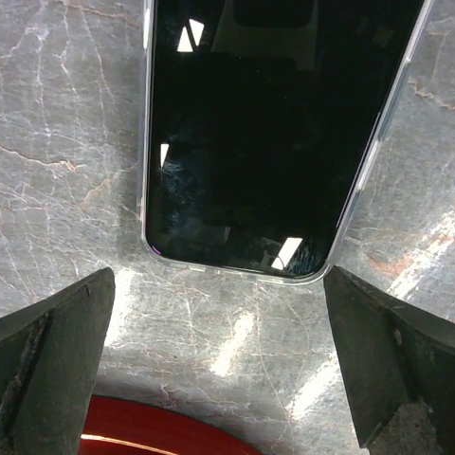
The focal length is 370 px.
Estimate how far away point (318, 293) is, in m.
0.162
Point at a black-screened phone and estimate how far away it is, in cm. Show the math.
Position in the image: (265, 133)
Edges: (141, 137), (379, 143)
Apparent span = sqrt((379 - 141)^2 + (143 - 137)^2) = 238 px
Physical span: about 7.9 cm
Distance = focal length * physical span / apparent span = 370 * 7.9 / 238 = 12.3 cm
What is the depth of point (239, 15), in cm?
10.2
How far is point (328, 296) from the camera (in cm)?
14.2
